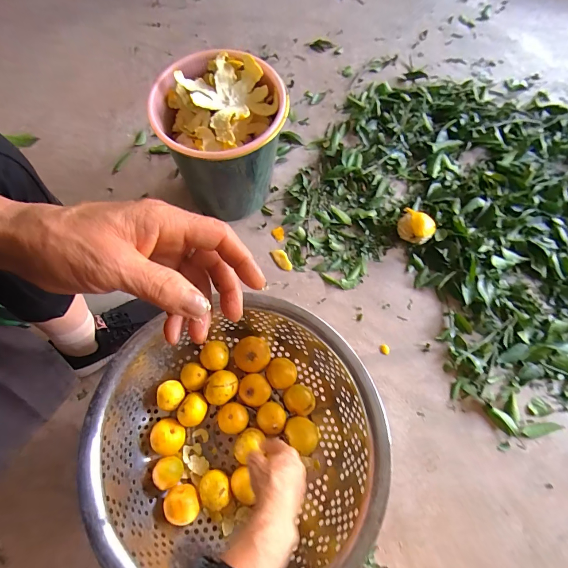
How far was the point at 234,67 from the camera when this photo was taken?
1.831 feet

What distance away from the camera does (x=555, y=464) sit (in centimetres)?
60.9

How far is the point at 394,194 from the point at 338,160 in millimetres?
147

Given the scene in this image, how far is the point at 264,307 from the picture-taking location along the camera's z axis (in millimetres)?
535

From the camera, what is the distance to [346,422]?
0.557 metres

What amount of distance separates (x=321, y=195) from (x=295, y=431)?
48.6 centimetres

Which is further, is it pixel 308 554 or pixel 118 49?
pixel 118 49

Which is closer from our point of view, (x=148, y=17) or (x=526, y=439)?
(x=526, y=439)

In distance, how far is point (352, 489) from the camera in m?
0.500

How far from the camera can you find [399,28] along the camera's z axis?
968 millimetres

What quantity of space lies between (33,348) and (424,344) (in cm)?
63.3

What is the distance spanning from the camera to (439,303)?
69.1cm

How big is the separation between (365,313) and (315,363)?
157 mm

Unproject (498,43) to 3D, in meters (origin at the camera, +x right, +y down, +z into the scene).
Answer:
(0.582, -0.661, 0.953)

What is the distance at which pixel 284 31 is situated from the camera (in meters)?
0.927

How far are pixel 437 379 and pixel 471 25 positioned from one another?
994 millimetres

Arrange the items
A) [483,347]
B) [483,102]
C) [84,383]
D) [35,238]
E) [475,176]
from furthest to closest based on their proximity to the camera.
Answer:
[483,102] → [475,176] → [483,347] → [84,383] → [35,238]

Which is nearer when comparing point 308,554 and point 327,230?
point 308,554

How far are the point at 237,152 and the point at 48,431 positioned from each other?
0.576 metres

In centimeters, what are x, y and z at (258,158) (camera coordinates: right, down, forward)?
(-4.3, -20.6, 53.8)

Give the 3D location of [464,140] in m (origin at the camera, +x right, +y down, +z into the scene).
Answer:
(0.417, -0.337, 0.811)

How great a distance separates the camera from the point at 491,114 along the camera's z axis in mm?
854

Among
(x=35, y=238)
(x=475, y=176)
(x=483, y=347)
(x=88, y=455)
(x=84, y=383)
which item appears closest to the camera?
(x=35, y=238)
